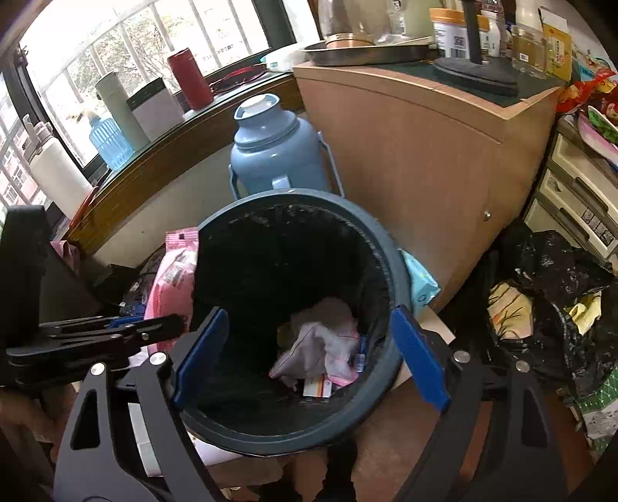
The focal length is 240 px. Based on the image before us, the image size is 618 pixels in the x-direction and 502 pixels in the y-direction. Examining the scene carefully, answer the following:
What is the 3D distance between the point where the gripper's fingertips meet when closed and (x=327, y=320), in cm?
28.7

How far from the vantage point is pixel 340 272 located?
0.329 meters

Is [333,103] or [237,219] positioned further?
[333,103]

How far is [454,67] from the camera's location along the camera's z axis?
0.166 meters

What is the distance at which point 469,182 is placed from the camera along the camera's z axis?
0.677ft

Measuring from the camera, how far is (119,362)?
0.287 feet

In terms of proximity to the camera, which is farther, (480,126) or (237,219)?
(237,219)

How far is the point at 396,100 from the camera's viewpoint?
0.743 ft

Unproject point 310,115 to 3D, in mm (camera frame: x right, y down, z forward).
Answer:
(2, -273, 438)

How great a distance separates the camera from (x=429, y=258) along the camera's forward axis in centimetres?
36.2

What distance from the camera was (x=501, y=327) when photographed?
0.364m

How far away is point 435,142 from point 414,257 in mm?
234

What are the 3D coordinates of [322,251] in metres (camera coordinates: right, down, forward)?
(0.016, 0.004, 0.308)

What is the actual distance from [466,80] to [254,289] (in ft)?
1.308

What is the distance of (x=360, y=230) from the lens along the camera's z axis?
0.229 m

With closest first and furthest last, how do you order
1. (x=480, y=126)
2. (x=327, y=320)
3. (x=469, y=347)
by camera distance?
(x=480, y=126) → (x=327, y=320) → (x=469, y=347)

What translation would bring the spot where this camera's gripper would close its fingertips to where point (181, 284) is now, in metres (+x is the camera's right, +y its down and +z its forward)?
(-0.095, -0.010, 0.026)

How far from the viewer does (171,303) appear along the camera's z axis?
0.154 metres

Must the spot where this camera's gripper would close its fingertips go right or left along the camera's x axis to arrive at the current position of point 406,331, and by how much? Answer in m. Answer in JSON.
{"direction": "right", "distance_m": 0.043}

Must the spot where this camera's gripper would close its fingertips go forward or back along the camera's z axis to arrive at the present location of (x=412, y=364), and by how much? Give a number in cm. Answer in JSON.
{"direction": "back", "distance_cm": 4.1}

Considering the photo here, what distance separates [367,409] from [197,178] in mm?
522

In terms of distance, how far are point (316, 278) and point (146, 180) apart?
1.307 ft

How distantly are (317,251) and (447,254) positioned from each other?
0.193 m

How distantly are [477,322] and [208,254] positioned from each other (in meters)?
0.560

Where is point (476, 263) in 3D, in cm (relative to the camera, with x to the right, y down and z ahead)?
(37.9, 3.5, 44.5)

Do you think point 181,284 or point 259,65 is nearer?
point 181,284

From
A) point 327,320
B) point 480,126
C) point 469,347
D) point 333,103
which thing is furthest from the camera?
point 469,347
